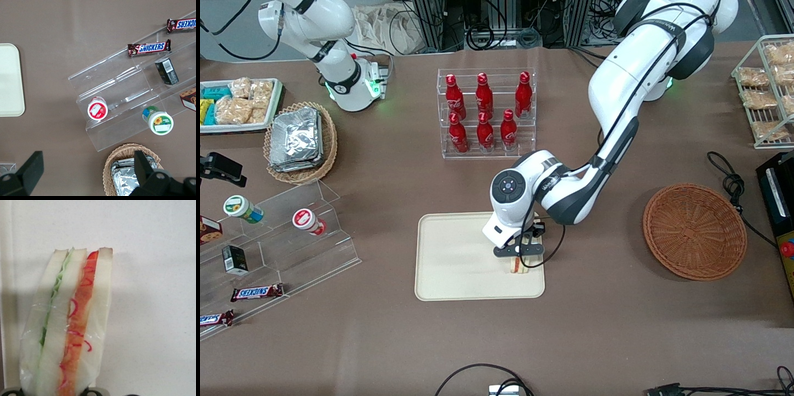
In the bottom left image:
Q1. Okay, pixel column 72, row 325 versus pixel column 176, row 233: which one's closer to the camera?
A1. pixel column 72, row 325

Q2. Okay, pixel column 31, row 380 versus pixel column 151, row 388: which one's closer to the camera?
A2. pixel column 31, row 380

Q3. Okay, pixel column 146, row 372 versus pixel column 99, row 345: which one's closer to the camera?
A3. pixel column 99, row 345

Q4. Okay, the sandwich at column 67, row 336 versus pixel column 14, row 375: which one's closer to the camera?
A4. sandwich at column 67, row 336

Q5. Kindly provide the distance between the sandwich at column 67, row 336 and pixel column 176, row 233. Use millimeters. No need to be exact. Leave out the unit.
A5. 133

Q6. How far are pixel column 151, row 388 and pixel column 99, row 345 from each other? Use millimeters. No need to be exact. Leave out the unit.
A6. 110

